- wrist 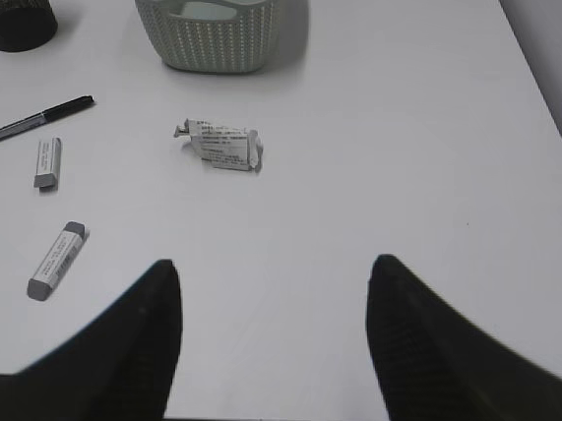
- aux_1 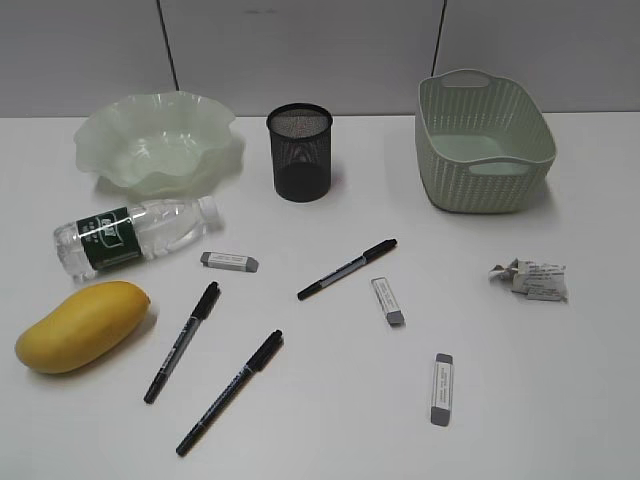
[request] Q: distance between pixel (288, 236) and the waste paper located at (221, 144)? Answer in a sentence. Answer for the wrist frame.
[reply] They're about 10.2 cm apart.
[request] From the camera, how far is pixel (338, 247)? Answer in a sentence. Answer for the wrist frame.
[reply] I'd say 39.9 cm.
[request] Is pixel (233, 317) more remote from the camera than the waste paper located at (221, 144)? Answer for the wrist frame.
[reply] nope
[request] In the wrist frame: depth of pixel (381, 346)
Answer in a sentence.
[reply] Its depth is about 11.1 cm.
